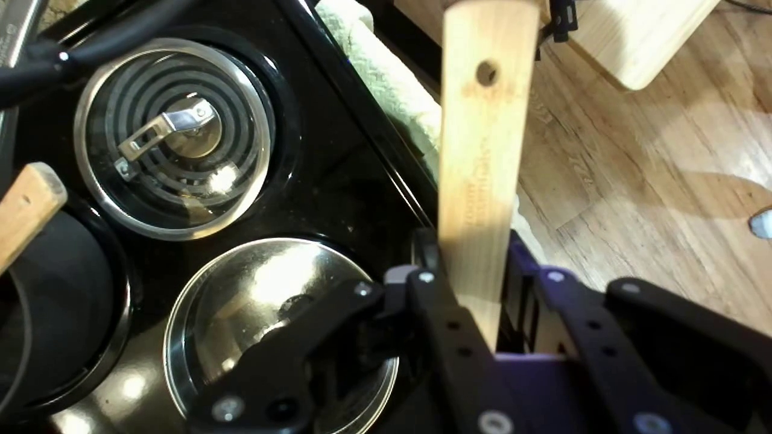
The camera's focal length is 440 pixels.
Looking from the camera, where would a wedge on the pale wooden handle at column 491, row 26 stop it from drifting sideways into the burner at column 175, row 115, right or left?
left
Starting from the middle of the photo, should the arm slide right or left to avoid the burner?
right
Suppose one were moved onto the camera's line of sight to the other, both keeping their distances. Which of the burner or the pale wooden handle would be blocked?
the burner
